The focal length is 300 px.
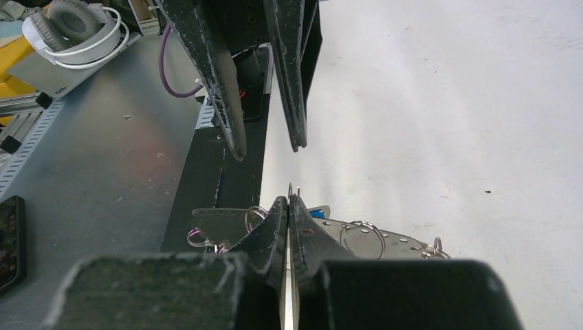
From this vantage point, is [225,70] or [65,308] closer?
[65,308]

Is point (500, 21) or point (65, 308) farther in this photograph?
point (500, 21)

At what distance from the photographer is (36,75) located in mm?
681

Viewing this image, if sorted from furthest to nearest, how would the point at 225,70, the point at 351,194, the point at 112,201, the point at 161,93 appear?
1. the point at 161,93
2. the point at 112,201
3. the point at 351,194
4. the point at 225,70

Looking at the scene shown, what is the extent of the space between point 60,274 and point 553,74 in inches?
29.00

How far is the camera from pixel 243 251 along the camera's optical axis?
81 mm

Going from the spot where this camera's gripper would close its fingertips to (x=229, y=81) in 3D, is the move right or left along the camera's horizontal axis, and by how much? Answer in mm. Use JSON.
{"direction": "left", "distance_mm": 30}

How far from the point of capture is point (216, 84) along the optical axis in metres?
0.14

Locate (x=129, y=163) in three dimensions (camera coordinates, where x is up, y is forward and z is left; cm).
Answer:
(0.6, 48.5, 26.7)

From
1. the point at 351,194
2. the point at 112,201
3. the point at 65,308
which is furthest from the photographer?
the point at 112,201

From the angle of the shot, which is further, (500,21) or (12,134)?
(12,134)

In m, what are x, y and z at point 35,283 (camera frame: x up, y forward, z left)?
(-0.154, 0.390, 0.340)

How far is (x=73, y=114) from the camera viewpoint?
0.60m

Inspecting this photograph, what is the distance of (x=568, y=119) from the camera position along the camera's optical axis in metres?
0.38

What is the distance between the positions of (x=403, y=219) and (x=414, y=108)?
0.592ft

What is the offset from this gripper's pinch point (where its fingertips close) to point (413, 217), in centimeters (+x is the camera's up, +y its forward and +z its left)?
(-4.0, 19.1, -14.1)

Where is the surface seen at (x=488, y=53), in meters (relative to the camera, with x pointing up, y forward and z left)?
(0.183, 0.471, -0.315)

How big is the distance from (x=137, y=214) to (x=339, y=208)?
28.5cm

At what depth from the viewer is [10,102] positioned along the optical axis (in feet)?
2.09

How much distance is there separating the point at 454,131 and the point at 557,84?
16.7 centimetres

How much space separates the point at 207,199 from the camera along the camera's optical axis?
413 millimetres

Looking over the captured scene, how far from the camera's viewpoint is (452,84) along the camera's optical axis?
0.45 m

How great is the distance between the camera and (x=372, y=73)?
0.49 m

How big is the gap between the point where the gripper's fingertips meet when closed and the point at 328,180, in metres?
0.25

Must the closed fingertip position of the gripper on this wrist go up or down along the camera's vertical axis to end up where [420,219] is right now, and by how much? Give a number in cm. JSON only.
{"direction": "down", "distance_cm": 4.2}

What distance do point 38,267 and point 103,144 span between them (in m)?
0.22

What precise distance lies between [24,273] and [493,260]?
57.6 cm
